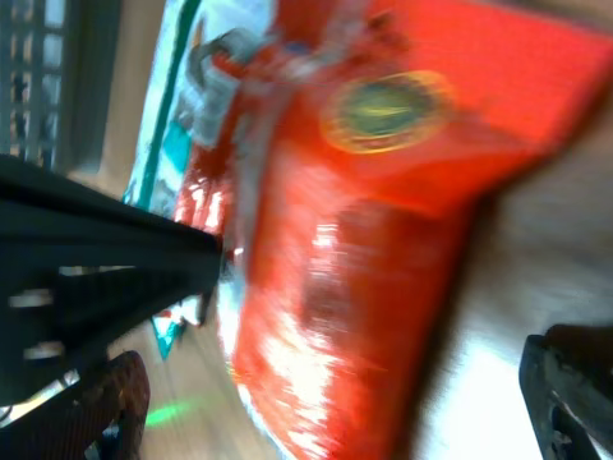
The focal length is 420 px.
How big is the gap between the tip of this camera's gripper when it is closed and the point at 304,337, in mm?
26

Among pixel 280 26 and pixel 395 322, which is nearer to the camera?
pixel 395 322

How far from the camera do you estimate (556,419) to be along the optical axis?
81mm

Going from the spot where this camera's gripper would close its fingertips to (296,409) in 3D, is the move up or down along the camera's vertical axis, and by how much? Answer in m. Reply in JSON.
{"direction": "down", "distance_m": 0.021}

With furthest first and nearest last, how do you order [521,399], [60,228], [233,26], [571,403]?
[233,26]
[60,228]
[521,399]
[571,403]

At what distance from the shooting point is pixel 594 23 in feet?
0.275

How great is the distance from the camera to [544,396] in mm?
84

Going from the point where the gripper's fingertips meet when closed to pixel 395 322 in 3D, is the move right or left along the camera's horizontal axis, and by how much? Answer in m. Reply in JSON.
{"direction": "right", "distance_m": 0.020}

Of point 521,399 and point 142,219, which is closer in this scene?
point 521,399

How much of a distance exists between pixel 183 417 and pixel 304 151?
233 mm

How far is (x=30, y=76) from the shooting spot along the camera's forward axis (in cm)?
37.5

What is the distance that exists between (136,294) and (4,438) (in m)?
0.098

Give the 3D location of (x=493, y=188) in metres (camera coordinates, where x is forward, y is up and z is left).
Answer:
(0.102, 0.010, -0.047)

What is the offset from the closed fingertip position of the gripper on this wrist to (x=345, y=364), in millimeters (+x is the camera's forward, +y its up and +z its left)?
(19, -3, -7)

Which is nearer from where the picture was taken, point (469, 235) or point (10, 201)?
point (469, 235)

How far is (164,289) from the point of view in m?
0.158

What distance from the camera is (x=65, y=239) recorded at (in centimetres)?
12.2

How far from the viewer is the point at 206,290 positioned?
163mm

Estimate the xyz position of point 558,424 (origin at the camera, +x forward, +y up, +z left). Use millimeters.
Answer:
(81, -39, -51)

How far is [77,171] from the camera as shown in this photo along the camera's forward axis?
459mm

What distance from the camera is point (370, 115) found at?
10.4cm

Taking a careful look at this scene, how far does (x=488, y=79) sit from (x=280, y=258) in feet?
0.239

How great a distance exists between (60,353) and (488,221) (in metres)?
0.139

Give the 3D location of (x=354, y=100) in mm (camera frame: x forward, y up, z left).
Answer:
(108, 34, -13)

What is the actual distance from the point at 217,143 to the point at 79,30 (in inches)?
11.31

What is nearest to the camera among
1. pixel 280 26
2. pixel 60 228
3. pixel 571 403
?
pixel 571 403

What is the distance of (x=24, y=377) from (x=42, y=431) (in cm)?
8.3
